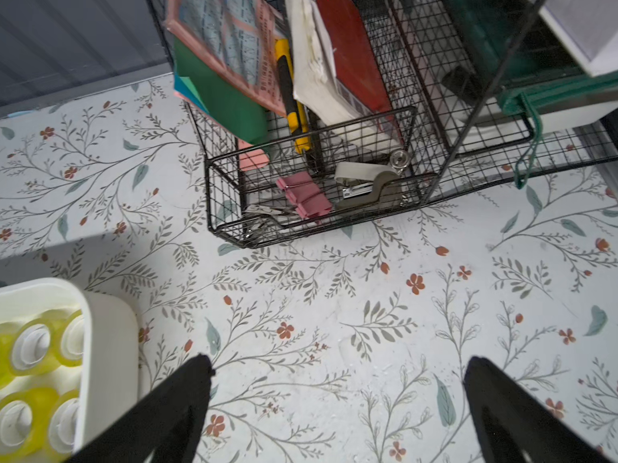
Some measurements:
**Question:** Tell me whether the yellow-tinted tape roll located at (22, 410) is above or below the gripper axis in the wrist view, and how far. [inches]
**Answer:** down 6.7

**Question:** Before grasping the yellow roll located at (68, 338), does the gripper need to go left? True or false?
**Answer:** True.

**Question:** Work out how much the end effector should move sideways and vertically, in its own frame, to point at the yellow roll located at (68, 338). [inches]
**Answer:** left 10.0; down 4.5

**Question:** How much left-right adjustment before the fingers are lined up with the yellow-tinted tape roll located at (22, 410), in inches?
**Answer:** left 11.5

